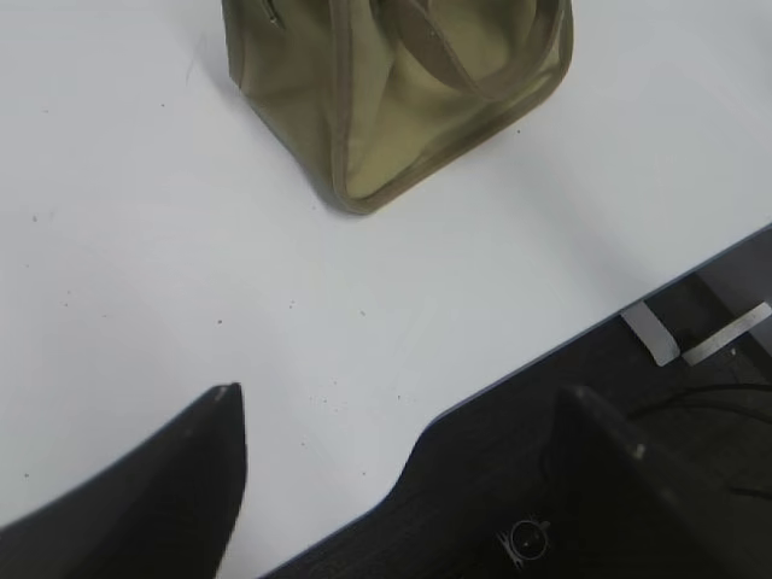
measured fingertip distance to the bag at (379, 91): 0.271 m
